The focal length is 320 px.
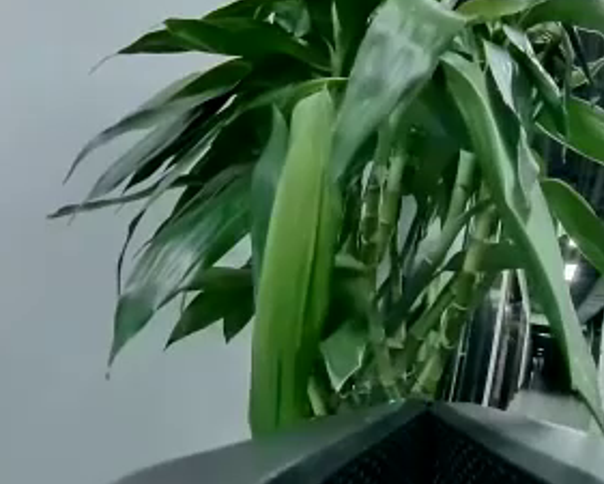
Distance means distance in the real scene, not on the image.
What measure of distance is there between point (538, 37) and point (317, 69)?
0.735 feet

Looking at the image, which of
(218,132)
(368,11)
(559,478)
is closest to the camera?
(559,478)

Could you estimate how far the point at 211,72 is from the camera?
11.26 inches

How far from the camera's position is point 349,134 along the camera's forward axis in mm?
119

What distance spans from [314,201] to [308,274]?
0.102ft

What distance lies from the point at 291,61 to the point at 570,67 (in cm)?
27.9

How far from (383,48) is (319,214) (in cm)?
7.2

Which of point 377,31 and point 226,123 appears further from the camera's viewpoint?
point 226,123

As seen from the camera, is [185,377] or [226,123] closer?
[226,123]

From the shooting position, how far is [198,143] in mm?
221

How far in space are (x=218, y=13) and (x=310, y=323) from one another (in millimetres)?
431

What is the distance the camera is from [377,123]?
12.0cm

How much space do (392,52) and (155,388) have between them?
60.8 centimetres

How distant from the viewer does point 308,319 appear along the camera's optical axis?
142 millimetres

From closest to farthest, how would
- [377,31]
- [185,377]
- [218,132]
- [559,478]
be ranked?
[559,478], [377,31], [218,132], [185,377]

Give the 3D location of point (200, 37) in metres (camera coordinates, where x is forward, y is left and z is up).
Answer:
(0.289, 0.104, 0.186)

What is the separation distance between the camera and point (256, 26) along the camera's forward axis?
307 millimetres

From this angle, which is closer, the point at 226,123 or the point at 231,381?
the point at 226,123

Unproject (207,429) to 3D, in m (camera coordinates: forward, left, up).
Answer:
(0.614, 0.203, -0.358)

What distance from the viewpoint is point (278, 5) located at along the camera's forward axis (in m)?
0.41

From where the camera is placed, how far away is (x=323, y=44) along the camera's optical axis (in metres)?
0.34

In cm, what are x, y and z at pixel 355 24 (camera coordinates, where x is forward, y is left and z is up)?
(30.0, -4.1, 22.3)

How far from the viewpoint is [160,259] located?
180 millimetres
